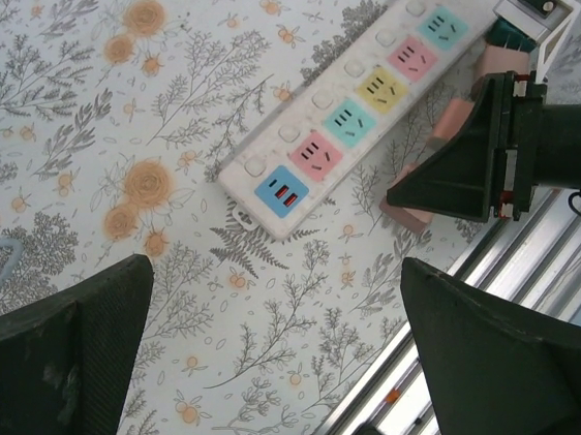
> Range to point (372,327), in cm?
35.4cm
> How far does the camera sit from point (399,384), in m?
0.348m
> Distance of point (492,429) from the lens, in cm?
8.6cm
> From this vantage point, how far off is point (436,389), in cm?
11.6cm
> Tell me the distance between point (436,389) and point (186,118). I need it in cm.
33.1cm
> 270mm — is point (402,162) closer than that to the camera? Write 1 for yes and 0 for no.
0
